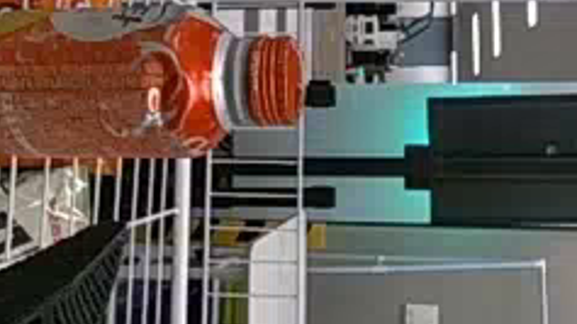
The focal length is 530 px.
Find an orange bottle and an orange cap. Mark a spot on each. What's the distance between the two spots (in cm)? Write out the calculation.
Orange bottle: at (125, 84), depth ≈ 19.8 cm
Orange cap: at (276, 64), depth ≈ 21.0 cm
Offset across the image ≈ 5.6 cm
Depth offset = 21.0 − 19.8 = 1.2 cm
Total distance = √(offset across the image² + depth offset²) = √(5.6² + 1.2²) = 5.7 cm
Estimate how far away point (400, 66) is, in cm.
850.2
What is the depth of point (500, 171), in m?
1.280
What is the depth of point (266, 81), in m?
0.209
